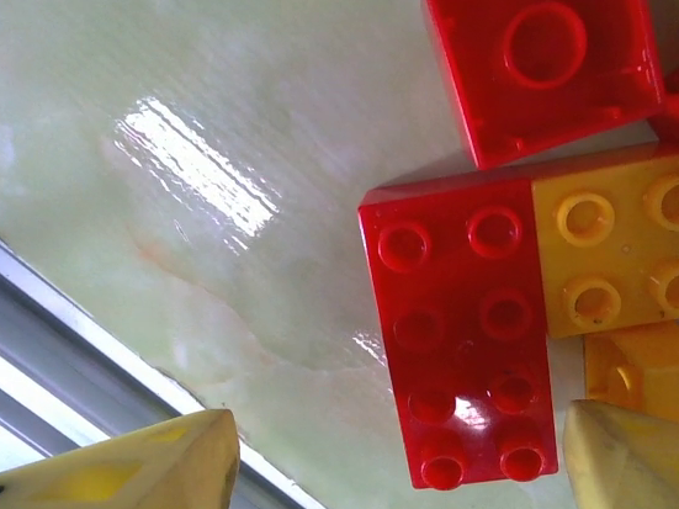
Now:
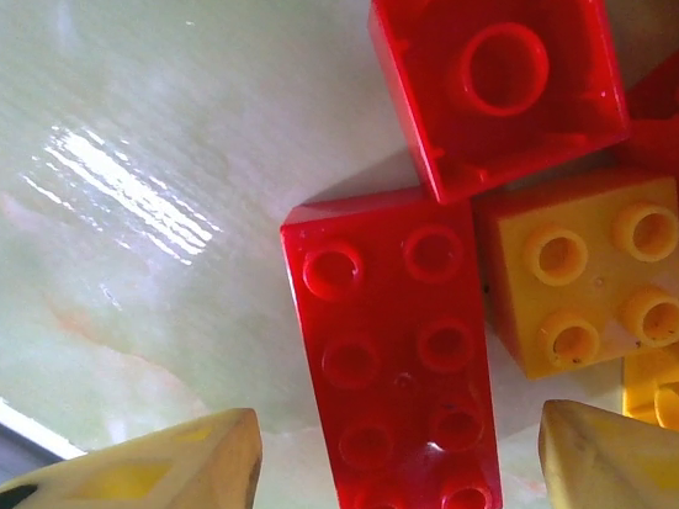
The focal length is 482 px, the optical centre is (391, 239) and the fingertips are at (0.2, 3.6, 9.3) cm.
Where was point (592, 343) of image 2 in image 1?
[613, 305]
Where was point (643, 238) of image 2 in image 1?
[673, 208]
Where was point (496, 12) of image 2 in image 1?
out of view
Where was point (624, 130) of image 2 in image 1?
[658, 102]
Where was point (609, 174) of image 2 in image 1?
[646, 148]
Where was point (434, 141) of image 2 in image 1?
[475, 111]
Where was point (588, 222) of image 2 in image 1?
[618, 190]
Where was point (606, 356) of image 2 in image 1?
[627, 321]
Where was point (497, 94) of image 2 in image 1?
[536, 68]
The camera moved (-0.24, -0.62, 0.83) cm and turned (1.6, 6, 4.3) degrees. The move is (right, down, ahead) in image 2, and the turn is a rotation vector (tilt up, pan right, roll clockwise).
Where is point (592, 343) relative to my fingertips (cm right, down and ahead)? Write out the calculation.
Match in image 1: (613, 305)
Lens distortion: small
Without the rotation = (613, 305) rotated by (-1.6, -6, -4.3) degrees = (560, 301)
Parallax in y = 301 − 343 = -42 px
Pixels from centre = 301 − 239 = 62 px
Depth = (focal length × move down − pixels from centre × move ahead) ÷ parallax = (482 × (-0.62) − 62 × 0.83) ÷ (-42) = (-298.84 − 51.46) ÷ (-42) = -350.3 ÷ (-42) = 8.3 cm
Right of the camera = (x − centre x) × depth ÷ focal length = (592 − 391) × 8.3 ÷ 482 = 3.5 cm
Down from the camera = (y − centre y) × depth ÷ focal length = (343 − 239) × 8.3 ÷ 482 = 1.8 cm
From the fingertips = (right, down, depth) − fingertips = (3.5, 1.8, 8.3) − (0.2, 3.6, 9.3) = (3.3, -1.8, -1.0) cm
Is that point where the fingertips would close? no
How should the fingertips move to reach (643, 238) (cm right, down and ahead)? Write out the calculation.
Match in image 1: (673, 208)
Lens distortion: small
Without the rotation = (673, 208) rotated by (-1.6, -6, -4.3) degrees = (606, 205)
Parallax in x = 606 − 643 = -37 px
Pixels from centre = 606 − 391 = 215 px
Depth = (focal length × move right − pixels from centre × move ahead) ÷ parallax = (482 × (-0.24) − 215 × 0.83) ÷ (-37) = (-115.68 − 178.45) ÷ (-37) = -294.13 ÷ (-37) = 7.9 cm
Right of the camera = (x − centre x) × depth ÷ focal length = (643 − 391) × 7.9 ÷ 482 = 4.1 cm
Down from the camera = (y − centre y) × depth ÷ focal length = (238 − 239) × 7.9 ÷ 482 = 0.0 cm
From the fingertips = (right, down, depth) − fingertips = (4.1, 0.0, 7.9) − (0.2, 3.6, 9.3) = (3.9, -3.6, -1.4) cm
Is that point where the fingertips would close? no
